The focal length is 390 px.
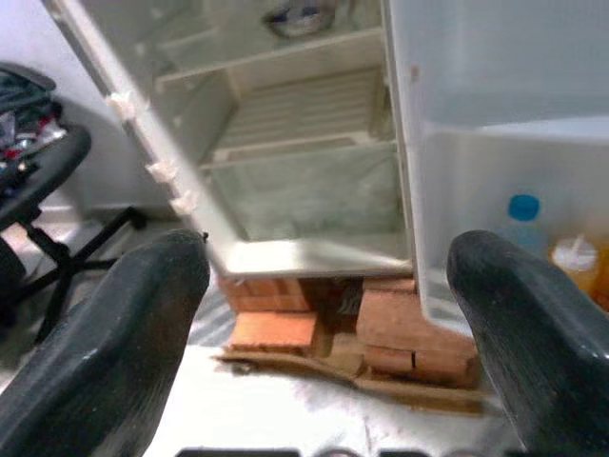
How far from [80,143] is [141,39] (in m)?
0.579

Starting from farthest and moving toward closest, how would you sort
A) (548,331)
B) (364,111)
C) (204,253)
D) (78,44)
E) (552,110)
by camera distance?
1. (364,111)
2. (78,44)
3. (552,110)
4. (204,253)
5. (548,331)

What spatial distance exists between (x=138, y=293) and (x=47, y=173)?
1.125 metres

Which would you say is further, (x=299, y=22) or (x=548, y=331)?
(x=299, y=22)

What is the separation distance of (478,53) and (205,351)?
915 mm

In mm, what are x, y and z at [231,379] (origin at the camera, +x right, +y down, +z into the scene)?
(-184, 363, 934)

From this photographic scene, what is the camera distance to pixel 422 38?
1.100ft

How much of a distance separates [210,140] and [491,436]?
0.789 metres

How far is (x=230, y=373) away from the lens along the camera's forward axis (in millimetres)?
945

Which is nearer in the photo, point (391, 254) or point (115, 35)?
point (115, 35)

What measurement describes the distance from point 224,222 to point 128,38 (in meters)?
0.386

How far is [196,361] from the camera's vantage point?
0.997 m

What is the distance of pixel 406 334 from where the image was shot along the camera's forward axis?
0.710 metres

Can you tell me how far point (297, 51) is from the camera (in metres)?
0.573

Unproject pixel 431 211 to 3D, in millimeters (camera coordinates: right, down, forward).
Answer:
(149, -22, 461)

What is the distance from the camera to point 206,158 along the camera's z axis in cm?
75.4

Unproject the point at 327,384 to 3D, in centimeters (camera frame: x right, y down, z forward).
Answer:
(4.6, 34.7, 86.7)

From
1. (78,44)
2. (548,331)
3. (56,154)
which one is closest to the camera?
(548,331)

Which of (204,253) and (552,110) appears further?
(552,110)

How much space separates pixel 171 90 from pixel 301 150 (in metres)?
0.254

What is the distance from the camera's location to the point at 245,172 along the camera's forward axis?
750 mm

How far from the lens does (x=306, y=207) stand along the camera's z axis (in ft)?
2.617

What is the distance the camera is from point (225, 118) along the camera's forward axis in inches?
32.80
